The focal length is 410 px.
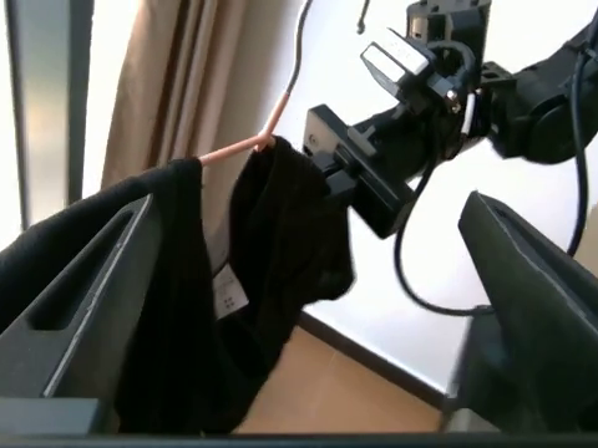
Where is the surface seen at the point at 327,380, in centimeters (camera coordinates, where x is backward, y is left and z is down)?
(-144.7, -9.9, 56.2)

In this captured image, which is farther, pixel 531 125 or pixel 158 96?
pixel 158 96

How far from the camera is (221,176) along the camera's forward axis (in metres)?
1.382

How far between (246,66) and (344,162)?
39.39 inches

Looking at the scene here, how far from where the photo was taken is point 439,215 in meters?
1.202

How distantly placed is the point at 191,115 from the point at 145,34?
0.233 meters

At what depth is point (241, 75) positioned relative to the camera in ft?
4.094

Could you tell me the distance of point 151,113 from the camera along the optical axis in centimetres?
109.6

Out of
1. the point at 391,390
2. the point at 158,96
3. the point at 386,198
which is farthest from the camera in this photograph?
the point at 391,390

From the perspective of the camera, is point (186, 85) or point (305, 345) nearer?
point (186, 85)

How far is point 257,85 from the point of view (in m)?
1.246

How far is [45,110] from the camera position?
0.950 metres

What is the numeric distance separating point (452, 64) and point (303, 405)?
1.267 metres

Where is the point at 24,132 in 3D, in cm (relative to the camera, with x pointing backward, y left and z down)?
(-102.0, 72.3, -24.1)

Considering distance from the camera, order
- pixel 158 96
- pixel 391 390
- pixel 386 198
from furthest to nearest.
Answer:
1. pixel 391 390
2. pixel 158 96
3. pixel 386 198

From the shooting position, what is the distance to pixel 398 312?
4.621 ft

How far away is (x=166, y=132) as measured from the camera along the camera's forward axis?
114.1 centimetres

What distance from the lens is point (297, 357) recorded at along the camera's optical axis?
148.1cm

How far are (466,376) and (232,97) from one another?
3.561 feet

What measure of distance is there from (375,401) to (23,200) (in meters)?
1.331

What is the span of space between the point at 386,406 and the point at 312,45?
1233 mm

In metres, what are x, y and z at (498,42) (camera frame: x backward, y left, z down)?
(-0.999, -0.490, -0.446)

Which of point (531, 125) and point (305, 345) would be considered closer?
point (531, 125)
